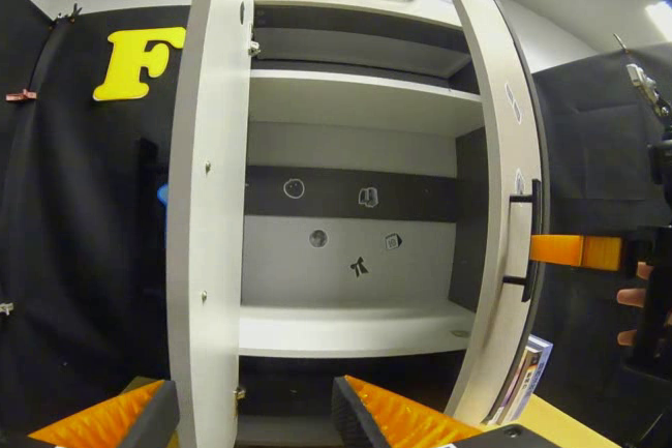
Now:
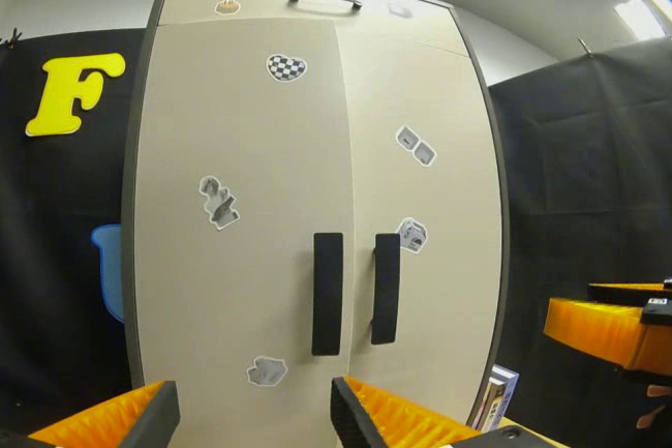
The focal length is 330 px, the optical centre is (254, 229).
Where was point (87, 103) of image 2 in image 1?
[154, 72]
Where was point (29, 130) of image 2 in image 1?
[97, 96]
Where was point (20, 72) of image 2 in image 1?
[82, 44]
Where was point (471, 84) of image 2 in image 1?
[516, 71]
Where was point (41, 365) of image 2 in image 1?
[96, 321]
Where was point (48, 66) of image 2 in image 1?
[113, 38]
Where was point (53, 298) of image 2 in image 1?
[115, 255]
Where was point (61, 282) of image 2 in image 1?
[125, 240]
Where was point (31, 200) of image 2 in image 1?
[98, 161]
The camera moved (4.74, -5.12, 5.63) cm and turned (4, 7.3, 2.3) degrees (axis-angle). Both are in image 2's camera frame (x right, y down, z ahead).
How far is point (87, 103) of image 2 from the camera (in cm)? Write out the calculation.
In image 1: (154, 72)
Lens distortion: too large to triangulate
Estimated depth ≈ 80.4 cm
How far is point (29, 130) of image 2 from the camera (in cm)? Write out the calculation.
In image 1: (97, 96)
Lens distortion: too large to triangulate
Estimated depth ≈ 74.4 cm
